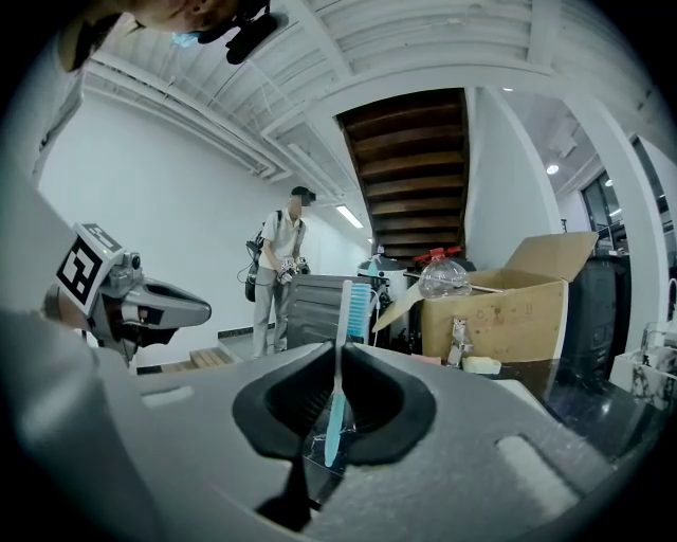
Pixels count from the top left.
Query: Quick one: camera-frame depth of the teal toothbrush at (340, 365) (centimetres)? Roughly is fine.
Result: about 10 centimetres
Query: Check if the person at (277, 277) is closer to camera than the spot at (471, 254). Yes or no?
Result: yes
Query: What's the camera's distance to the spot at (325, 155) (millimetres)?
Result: about 1908 millimetres
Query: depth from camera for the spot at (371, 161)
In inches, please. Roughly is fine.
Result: about 63 inches
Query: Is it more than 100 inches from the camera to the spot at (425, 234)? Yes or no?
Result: no
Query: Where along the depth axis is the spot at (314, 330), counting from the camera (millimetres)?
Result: about 861 millimetres
